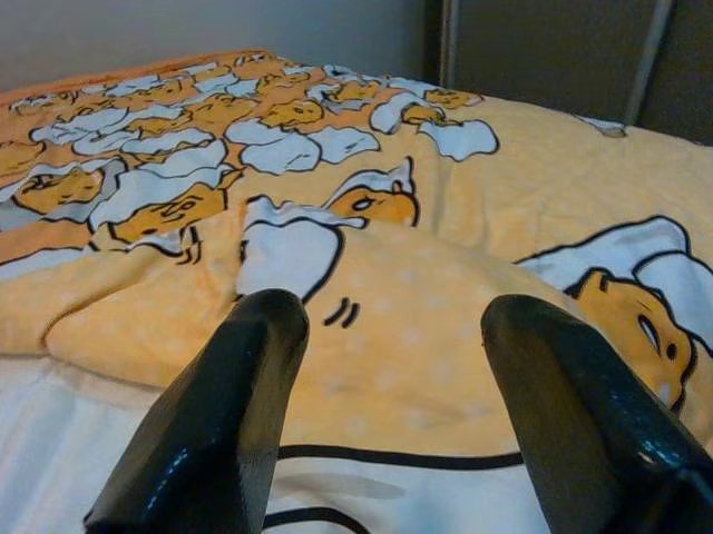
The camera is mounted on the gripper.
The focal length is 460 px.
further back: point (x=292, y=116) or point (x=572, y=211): point (x=292, y=116)
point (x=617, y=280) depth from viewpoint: 36.0 cm
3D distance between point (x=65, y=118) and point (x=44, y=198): 38.5 cm
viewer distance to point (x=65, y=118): 83.8 cm
